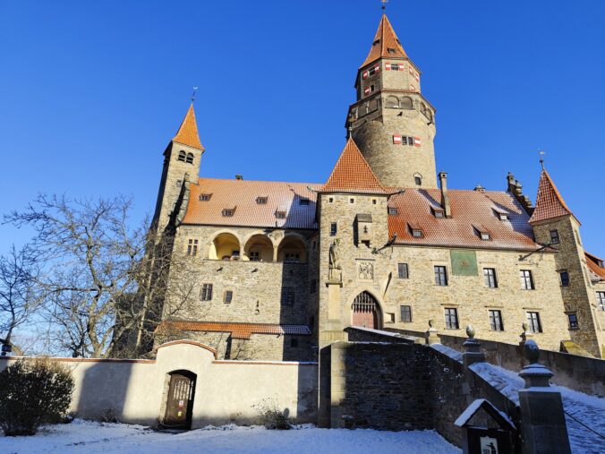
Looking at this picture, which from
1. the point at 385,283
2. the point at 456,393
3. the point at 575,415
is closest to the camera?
the point at 575,415

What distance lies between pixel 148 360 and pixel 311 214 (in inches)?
652

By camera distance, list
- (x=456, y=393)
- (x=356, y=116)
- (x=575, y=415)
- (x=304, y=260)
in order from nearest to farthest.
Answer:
(x=575, y=415) → (x=456, y=393) → (x=304, y=260) → (x=356, y=116)

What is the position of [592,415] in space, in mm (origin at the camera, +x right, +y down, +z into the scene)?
(4691, 3050, 6281)

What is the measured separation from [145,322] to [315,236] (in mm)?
11622

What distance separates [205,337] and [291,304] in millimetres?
5474

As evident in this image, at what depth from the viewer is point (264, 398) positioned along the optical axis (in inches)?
513

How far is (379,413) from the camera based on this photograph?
39.1 ft

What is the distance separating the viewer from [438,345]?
39.5ft

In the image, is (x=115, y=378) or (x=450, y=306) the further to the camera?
(x=450, y=306)

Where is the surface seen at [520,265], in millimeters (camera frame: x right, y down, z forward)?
(13205, 2332, 23562)

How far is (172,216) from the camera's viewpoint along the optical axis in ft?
91.6

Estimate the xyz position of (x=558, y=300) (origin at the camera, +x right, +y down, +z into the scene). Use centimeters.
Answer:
(1501, 430, 2277)

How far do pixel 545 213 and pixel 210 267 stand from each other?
2170 cm

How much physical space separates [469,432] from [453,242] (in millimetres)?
19580

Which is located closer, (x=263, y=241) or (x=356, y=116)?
(x=263, y=241)

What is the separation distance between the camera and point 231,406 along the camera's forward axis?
1291cm

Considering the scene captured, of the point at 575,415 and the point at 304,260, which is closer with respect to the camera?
the point at 575,415

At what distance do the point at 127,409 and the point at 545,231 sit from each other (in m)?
24.8

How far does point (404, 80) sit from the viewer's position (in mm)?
34875

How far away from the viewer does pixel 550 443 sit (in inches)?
207

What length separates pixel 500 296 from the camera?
22688 millimetres

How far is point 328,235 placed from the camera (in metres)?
22.5
